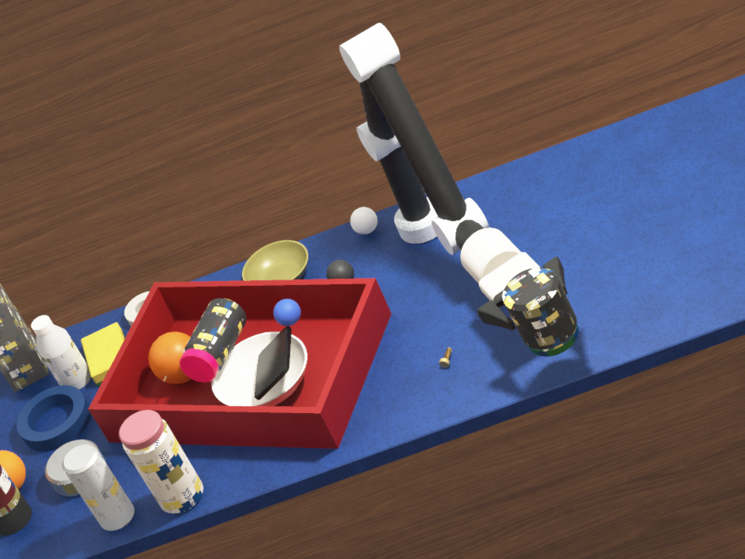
Q: I need to know which is nearer the camera, the bowl at (277, 262) or the jar at (541, 311).
A: The jar
Q: Which is farther out, the spot at pixel (287, 506) or the spot at pixel (24, 503)?
A: The spot at pixel (287, 506)
Q: How far is the jar at (541, 311) to the bowl at (277, 262)?
A: About 0.62 meters
Q: How far from the camera would you say the spot at pixel (15, 368) is?
A: About 2.78 meters
Q: What's the camera depth reading for the spot at pixel (293, 324)?
A: About 2.70 meters
